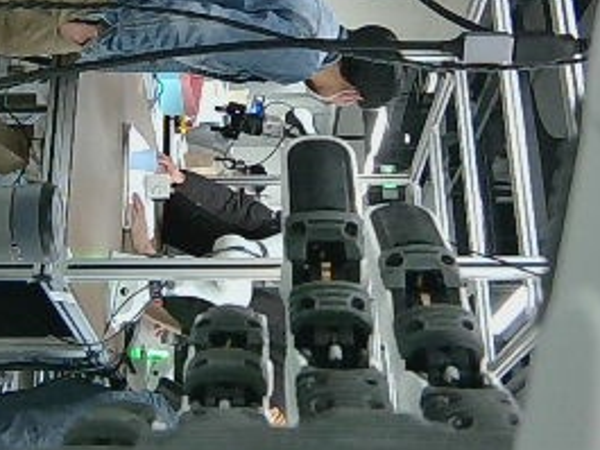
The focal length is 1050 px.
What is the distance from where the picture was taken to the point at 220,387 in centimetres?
21.0

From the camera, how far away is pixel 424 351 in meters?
0.21

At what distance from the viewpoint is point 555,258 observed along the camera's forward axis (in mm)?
84

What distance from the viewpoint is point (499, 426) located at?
184 mm

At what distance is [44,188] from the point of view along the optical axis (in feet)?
3.18

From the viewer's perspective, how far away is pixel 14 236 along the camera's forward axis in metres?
0.97
